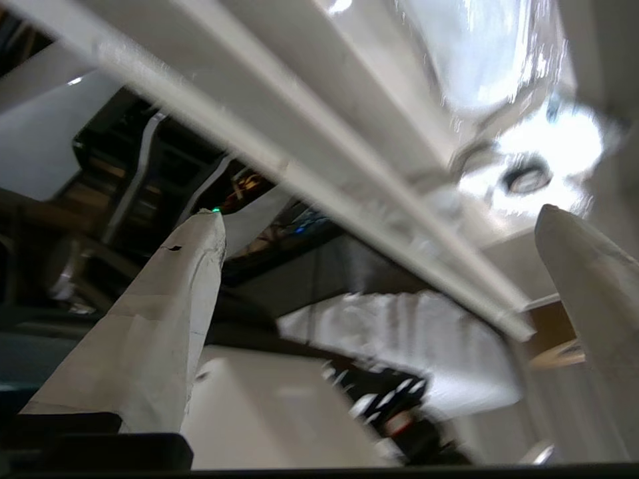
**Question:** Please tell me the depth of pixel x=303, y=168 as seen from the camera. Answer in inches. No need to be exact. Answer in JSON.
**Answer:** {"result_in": 12}

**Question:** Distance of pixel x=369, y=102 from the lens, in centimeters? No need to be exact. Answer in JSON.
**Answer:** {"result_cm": 53}

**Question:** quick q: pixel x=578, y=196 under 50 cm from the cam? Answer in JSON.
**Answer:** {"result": false}

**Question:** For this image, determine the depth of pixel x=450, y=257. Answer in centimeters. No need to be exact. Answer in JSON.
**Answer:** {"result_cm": 52}

